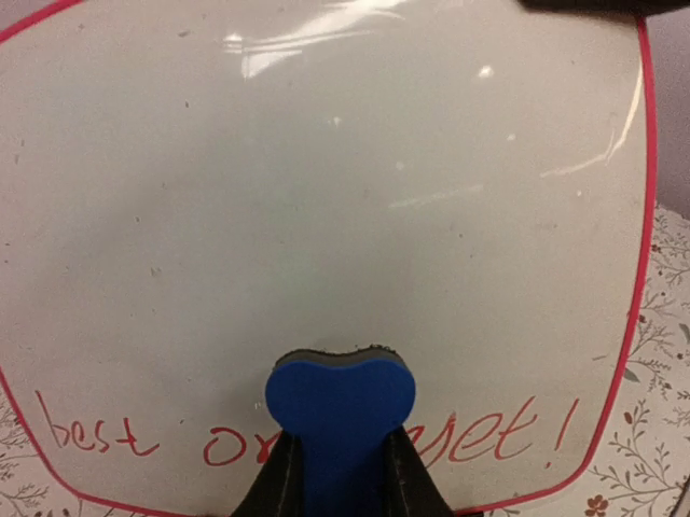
<question>Is the spot at pixel x=518, y=65 in front of the red writing near x=491, y=428, as seen from the camera?</question>
<answer>Yes</answer>
<question>Is the blue eraser near x=340, y=407 in front of the spot at pixel x=35, y=297, as seen from the camera?</question>
<answer>Yes</answer>
<question>Is the spot at pixel x=508, y=448 in front of the spot at pixel x=223, y=29, as seen from the camera?</question>
<answer>No</answer>
